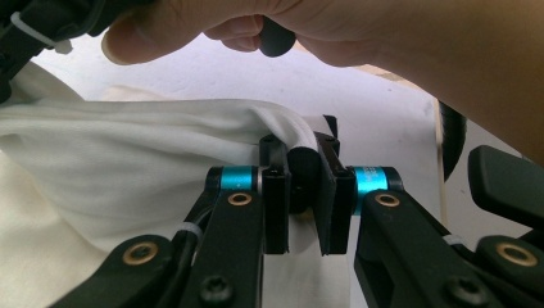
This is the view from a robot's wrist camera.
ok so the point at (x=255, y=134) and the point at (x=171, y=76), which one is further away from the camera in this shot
point at (x=171, y=76)
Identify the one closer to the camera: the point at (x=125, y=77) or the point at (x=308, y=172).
point at (x=308, y=172)
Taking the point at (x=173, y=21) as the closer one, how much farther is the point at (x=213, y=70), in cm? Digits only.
16.8
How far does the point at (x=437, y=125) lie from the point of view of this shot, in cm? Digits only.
25.1
